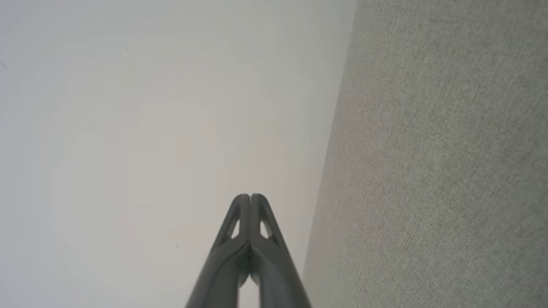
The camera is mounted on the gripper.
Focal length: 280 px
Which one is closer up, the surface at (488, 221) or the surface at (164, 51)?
surface at (488, 221)
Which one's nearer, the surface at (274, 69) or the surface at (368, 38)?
surface at (368, 38)
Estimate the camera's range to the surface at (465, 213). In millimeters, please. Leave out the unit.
168
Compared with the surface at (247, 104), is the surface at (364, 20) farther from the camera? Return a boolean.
false
